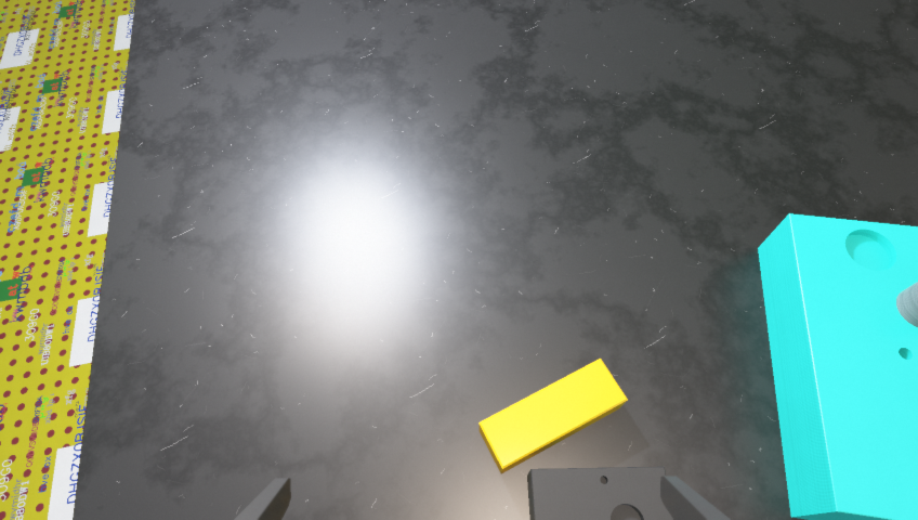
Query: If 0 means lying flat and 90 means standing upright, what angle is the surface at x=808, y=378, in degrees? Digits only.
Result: 90
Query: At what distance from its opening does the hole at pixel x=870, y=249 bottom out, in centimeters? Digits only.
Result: 0.8
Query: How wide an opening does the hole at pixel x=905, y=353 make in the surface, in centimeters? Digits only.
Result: 0.9
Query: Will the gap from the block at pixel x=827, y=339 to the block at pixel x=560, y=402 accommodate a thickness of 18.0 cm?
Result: No.
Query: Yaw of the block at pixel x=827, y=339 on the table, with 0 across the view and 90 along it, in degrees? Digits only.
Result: 82
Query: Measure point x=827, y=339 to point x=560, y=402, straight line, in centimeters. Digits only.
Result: 18.5
